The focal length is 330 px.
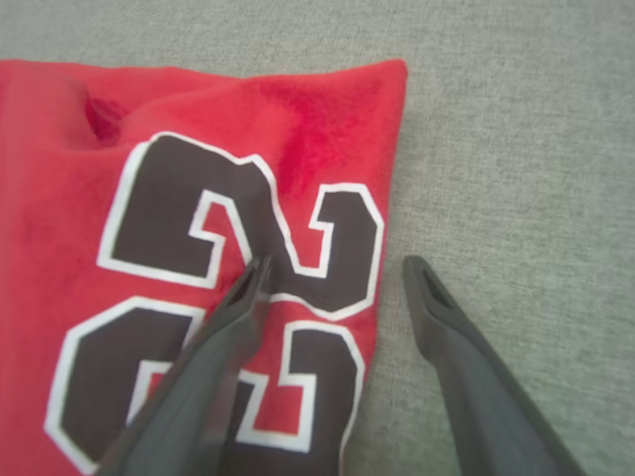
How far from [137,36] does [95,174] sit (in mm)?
138

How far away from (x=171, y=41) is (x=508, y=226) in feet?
0.584

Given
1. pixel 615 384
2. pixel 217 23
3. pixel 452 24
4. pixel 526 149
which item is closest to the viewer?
pixel 615 384

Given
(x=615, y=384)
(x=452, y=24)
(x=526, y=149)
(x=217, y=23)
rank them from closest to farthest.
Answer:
(x=615, y=384) → (x=526, y=149) → (x=452, y=24) → (x=217, y=23)

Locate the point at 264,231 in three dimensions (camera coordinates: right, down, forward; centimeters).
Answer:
(-1.6, -0.2, 10.0)

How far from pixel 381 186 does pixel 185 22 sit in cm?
15.0

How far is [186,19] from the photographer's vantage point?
17.0cm

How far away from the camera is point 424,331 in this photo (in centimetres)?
8.2

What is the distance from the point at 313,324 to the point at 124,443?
47mm

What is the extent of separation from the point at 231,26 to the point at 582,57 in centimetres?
14.9

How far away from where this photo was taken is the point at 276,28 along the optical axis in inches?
5.83

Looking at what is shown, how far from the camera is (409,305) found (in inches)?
3.55

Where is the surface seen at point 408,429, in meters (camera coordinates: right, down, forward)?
(0.024, 0.051, 0.086)

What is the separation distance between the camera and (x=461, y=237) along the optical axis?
97mm

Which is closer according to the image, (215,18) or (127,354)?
(127,354)

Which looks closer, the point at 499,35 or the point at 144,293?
the point at 144,293

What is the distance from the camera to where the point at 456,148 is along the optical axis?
106mm

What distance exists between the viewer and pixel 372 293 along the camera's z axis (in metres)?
0.090

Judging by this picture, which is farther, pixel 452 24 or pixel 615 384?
pixel 452 24

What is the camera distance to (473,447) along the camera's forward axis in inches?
2.41

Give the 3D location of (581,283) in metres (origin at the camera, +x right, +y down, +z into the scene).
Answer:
(0.072, 0.012, 0.085)

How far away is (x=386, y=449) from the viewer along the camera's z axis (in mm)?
86

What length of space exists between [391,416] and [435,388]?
0.56 inches
